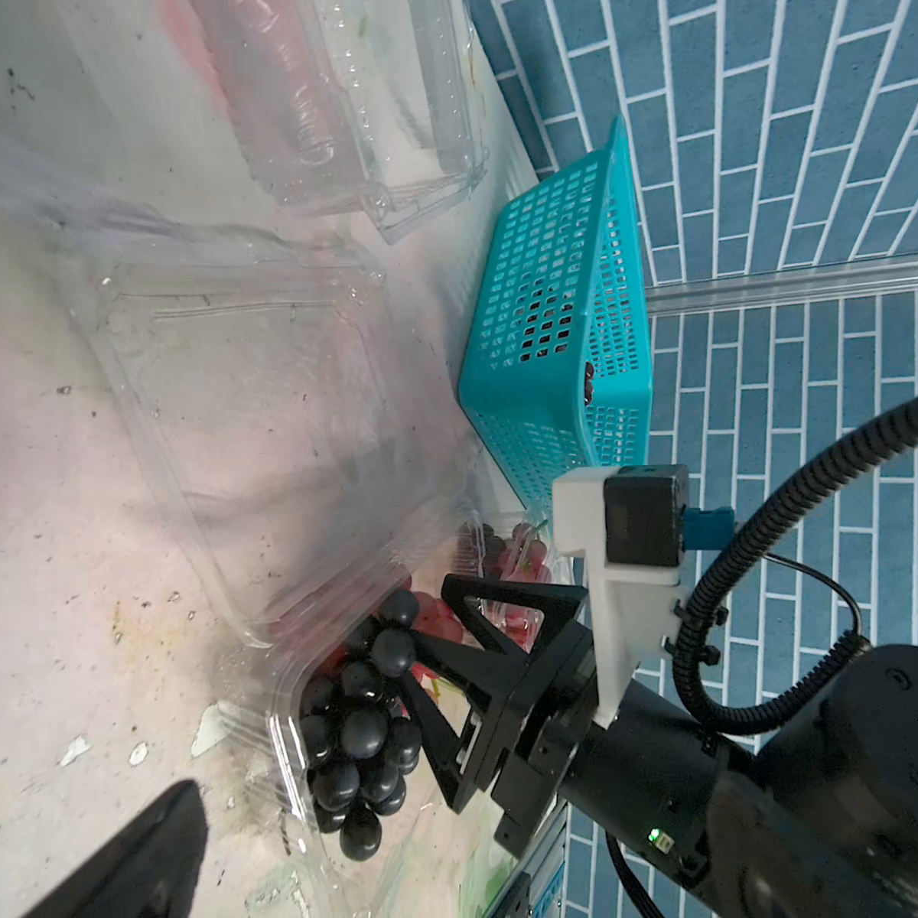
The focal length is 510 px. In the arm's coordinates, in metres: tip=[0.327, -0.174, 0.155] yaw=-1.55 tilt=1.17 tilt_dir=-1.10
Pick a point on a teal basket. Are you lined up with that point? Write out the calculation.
Teal basket: pixel (558, 333)
Spot straight below the gripper: (32, 657)
Error right in the picture ~ 0.256 m
Error up in the picture ~ 0.133 m
Picture right, in the arm's axes = (cos(yaw), sin(yaw)) = (cos(-1.55), sin(-1.55)) = (0.021, -1.000)
Picture up, in the arm's axes = (-sin(yaw), cos(yaw)) = (1.000, 0.021)
Move = error right * picture right + error up * picture up = 0.256 * (0.021, -1.000) + 0.133 * (1.000, 0.021) = (0.138, -0.253) m
Target = tip + move = (0.327, -0.174) + (0.138, -0.253) = (0.465, -0.427) m
Length of the move = sqrt(0.138**2 + (-0.253)**2) = 0.288 m
Lined up (within 0.02 m)? 0.288 >= 0.02, so no
